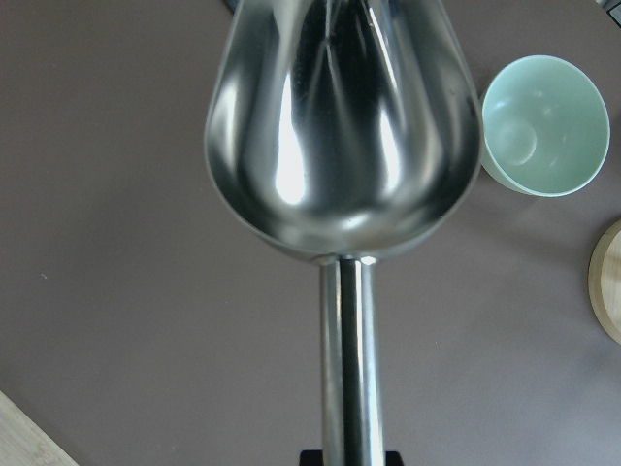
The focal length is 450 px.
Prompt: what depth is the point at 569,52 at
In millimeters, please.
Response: The estimated depth of the point at 569,52 from the camera is 482mm.

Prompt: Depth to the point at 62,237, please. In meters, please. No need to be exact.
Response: Seen from the camera, the point at 62,237 lies at a depth of 0.40m.

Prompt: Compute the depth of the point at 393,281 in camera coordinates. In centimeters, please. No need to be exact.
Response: From the viewpoint of this photo, the point at 393,281 is 44cm away.

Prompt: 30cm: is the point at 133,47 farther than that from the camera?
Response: Yes.

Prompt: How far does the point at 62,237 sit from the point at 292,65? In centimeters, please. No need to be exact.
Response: Between the point at 292,65 and the point at 62,237, the distance is 36cm.

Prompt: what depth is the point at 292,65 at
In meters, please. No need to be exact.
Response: From where the picture was taken, the point at 292,65 is about 0.11m away.

